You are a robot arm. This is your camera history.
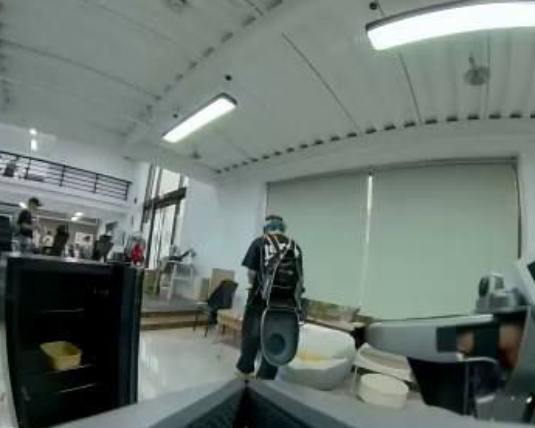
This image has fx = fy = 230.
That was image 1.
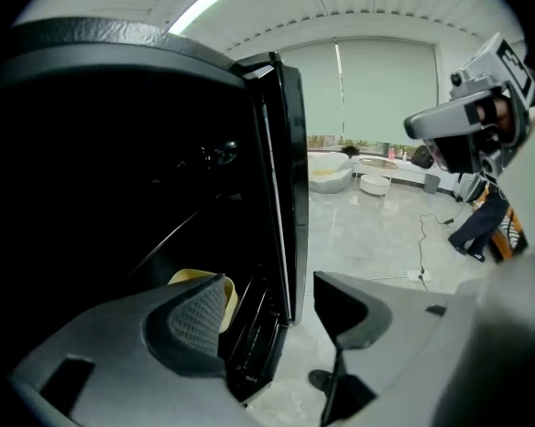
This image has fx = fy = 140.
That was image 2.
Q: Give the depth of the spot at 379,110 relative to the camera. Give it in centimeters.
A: 162cm
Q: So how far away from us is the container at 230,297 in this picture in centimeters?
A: 25cm
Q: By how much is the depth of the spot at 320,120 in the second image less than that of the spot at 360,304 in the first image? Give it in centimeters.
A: 53cm
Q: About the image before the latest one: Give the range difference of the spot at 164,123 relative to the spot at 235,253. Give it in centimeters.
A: -98cm
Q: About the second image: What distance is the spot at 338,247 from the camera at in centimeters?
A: 117cm
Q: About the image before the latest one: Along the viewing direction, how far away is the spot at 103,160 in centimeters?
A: 527cm
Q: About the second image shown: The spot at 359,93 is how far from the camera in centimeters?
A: 163cm
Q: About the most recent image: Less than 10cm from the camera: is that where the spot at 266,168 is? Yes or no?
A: no
